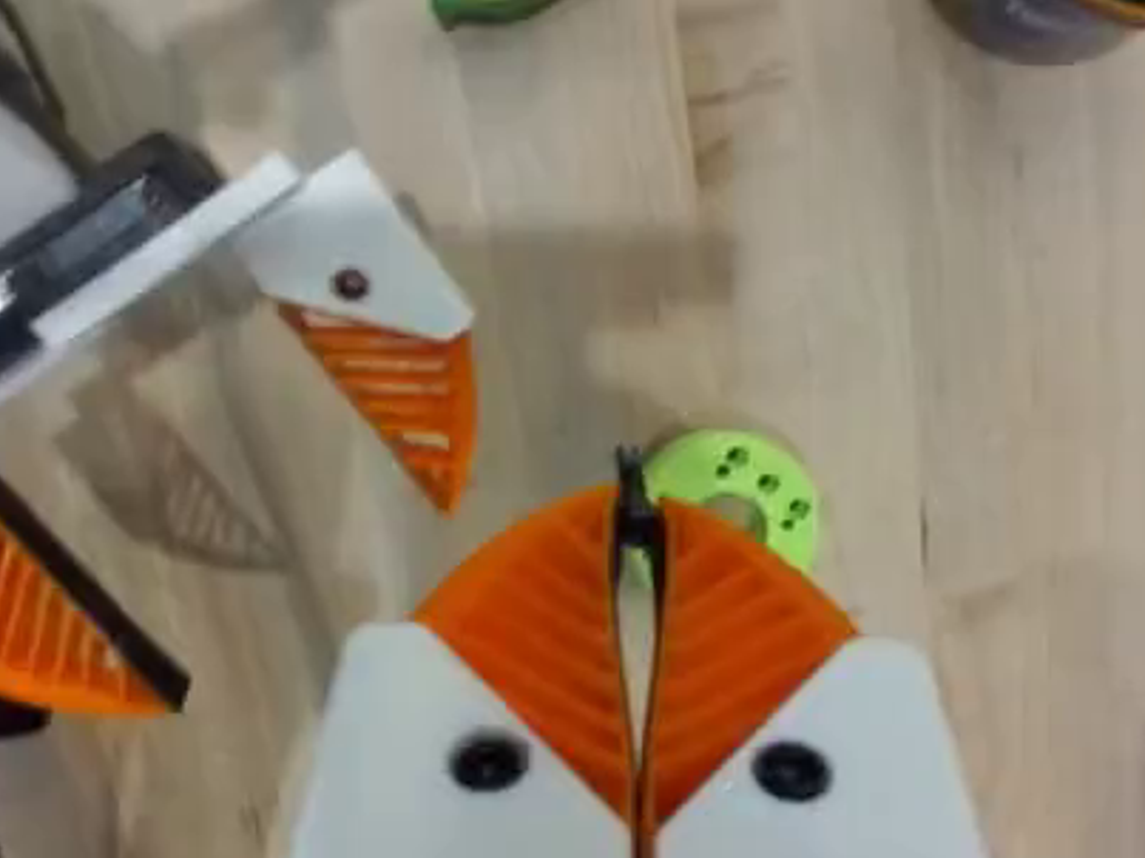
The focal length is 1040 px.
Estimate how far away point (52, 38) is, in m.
0.403
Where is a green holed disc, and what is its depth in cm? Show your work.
Location: (725, 470)
Edges: (665, 446), (820, 523)
Size in pixels = sqrt((820 - 665)^2 + (523 - 446)^2) = 173 px
Actual size: about 7.9 cm
Distance from the camera = focal length * actual size / size in pixels = 1040 * 7.9 / 173 = 47.5 cm
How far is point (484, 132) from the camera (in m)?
0.431
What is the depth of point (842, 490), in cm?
48.8
